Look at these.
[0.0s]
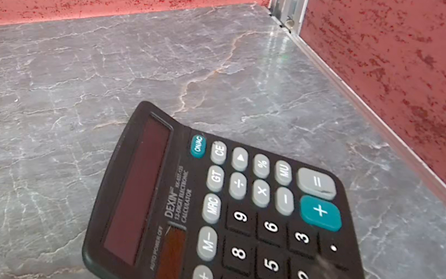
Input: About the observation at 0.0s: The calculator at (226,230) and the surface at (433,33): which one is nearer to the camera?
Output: The calculator at (226,230)
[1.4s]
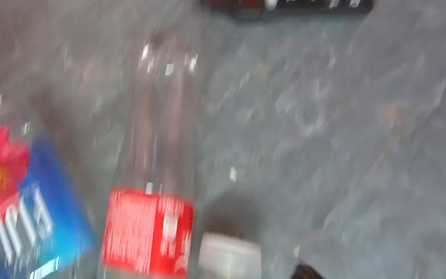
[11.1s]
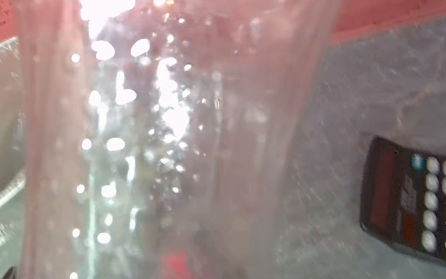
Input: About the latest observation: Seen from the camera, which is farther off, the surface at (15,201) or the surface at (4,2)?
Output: The surface at (4,2)
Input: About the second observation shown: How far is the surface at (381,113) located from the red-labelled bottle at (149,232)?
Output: 7.9 in
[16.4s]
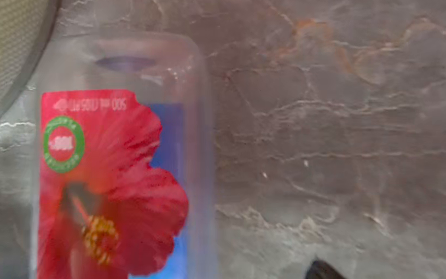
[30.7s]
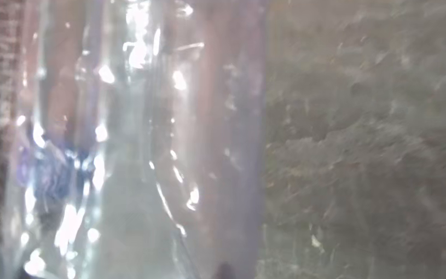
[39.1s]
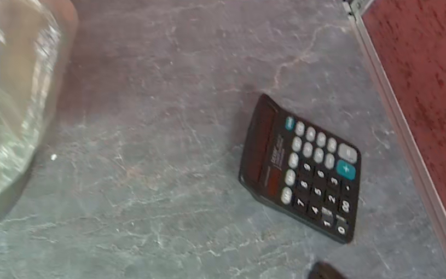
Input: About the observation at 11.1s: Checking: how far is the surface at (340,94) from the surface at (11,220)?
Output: 19.8 in
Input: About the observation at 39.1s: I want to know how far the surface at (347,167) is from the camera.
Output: 20.1 in
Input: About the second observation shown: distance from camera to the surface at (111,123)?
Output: 12.8 in
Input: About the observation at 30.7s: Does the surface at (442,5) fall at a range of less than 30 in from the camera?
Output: Yes
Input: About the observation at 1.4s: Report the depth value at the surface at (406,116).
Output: 13.0 in
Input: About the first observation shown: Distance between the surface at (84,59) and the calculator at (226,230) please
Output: 8.9 in
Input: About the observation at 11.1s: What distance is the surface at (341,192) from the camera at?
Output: 21.2 in
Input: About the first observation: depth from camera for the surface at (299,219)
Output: 9.7 in
